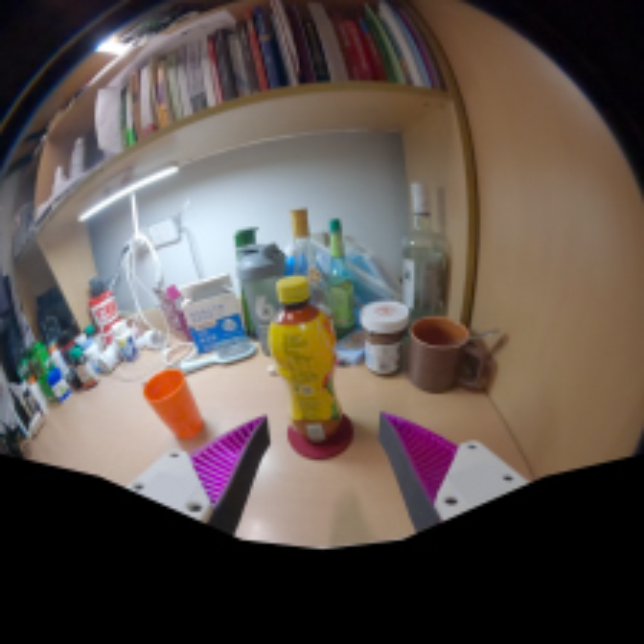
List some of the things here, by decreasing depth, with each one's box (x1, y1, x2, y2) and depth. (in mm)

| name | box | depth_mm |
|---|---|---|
| clear glass bottle | [402, 184, 448, 322] | 395 |
| orange plastic cup | [144, 368, 204, 440] | 341 |
| brown mug | [408, 316, 492, 394] | 336 |
| yellow bottle | [267, 276, 354, 460] | 215 |

